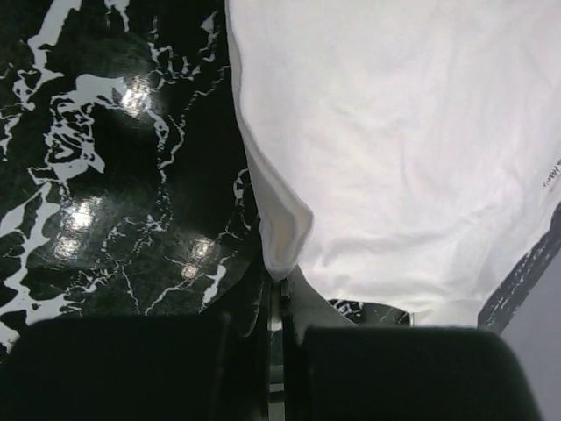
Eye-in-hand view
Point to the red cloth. no red cloth in this image
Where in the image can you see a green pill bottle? green pill bottle not visible
I want to know how far the spot at pixel (54, 208) is from the white cloth @ (386, 148). Report lengths in centimeters. Leave out the unit. 21.3
